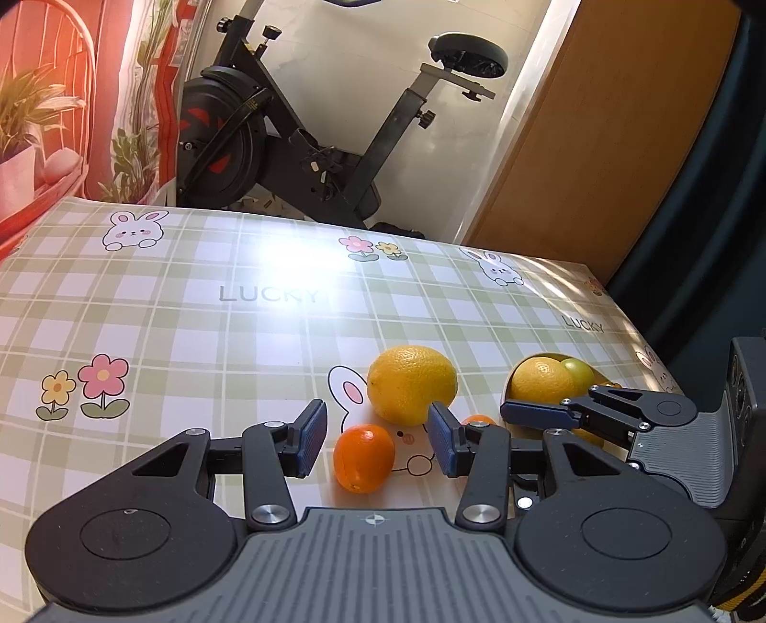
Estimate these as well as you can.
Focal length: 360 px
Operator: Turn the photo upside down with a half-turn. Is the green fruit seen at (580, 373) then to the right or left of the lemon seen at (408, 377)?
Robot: left
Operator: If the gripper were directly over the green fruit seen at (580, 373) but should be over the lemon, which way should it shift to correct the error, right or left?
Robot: left
